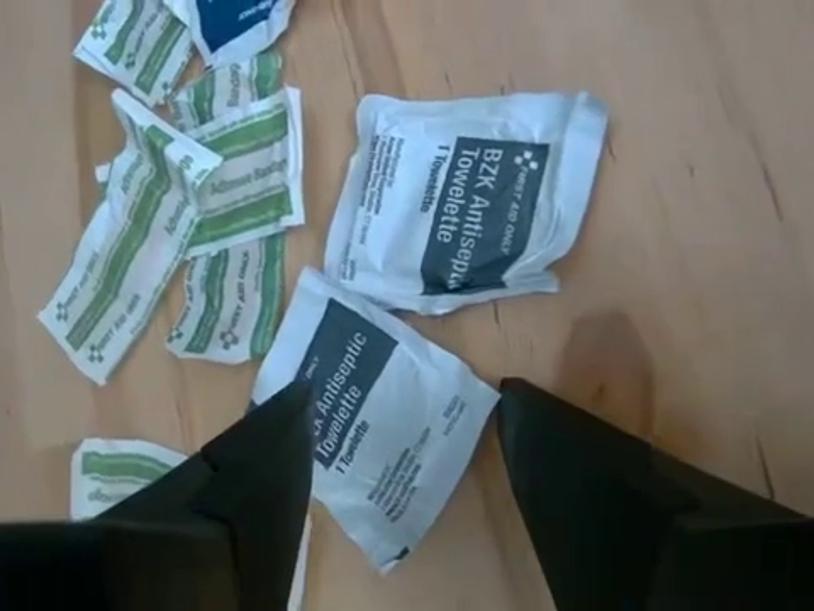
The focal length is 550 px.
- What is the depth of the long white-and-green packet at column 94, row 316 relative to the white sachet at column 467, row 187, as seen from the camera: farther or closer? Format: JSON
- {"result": "farther"}
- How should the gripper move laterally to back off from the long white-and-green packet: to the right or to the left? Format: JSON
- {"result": "right"}
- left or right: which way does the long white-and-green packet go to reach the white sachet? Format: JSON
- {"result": "right"}
